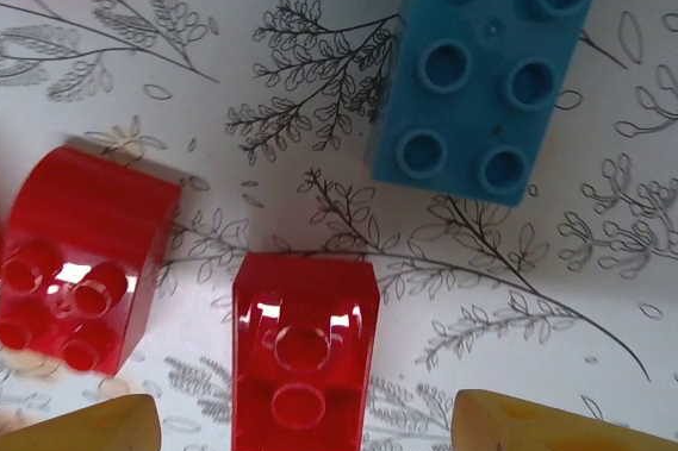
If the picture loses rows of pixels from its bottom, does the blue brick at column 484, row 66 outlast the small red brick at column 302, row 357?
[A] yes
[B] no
A

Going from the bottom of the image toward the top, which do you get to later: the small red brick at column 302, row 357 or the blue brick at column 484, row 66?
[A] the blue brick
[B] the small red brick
A

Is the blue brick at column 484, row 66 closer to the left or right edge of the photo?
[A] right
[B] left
A

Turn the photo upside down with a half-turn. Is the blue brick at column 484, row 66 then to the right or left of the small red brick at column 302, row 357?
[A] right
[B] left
B

